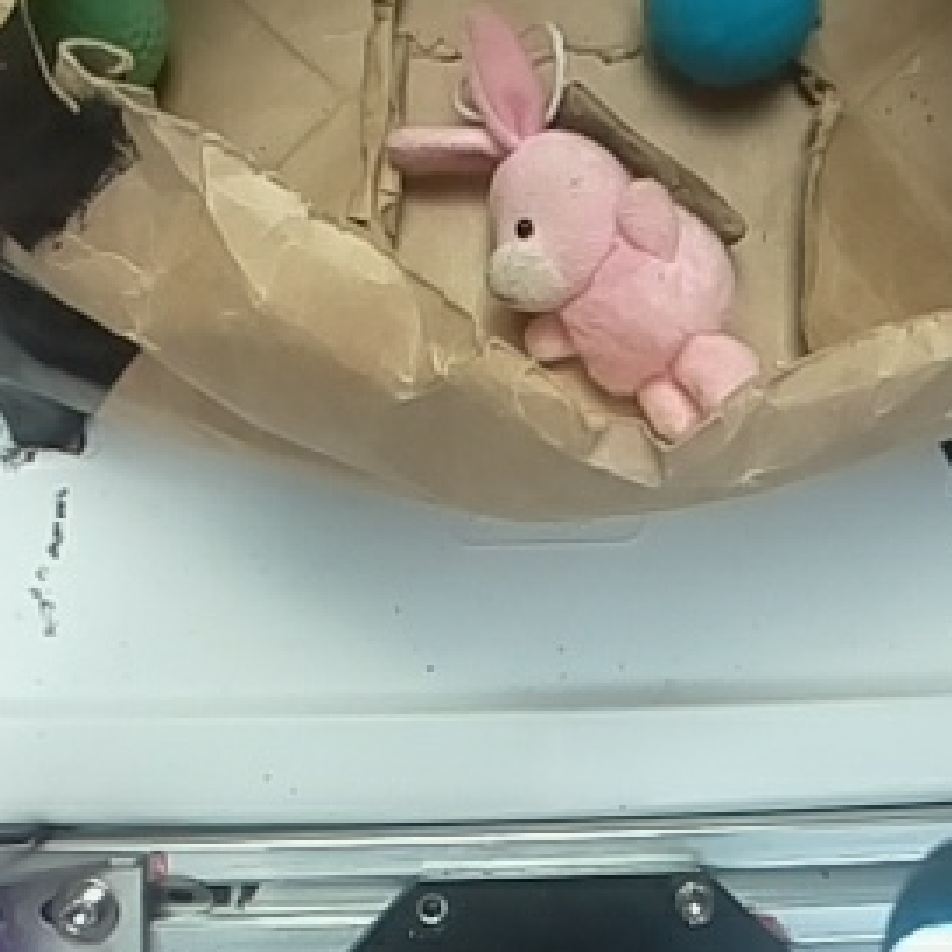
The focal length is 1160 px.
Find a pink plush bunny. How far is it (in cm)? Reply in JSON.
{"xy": [593, 243], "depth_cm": 25.1}
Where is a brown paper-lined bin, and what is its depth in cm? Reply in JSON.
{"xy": [257, 281], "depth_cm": 16.1}
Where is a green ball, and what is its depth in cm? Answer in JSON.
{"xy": [96, 8], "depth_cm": 25.5}
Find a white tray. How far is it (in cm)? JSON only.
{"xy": [579, 593], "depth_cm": 28.0}
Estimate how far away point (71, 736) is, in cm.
28.2
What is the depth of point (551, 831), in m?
0.277
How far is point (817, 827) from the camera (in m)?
0.275
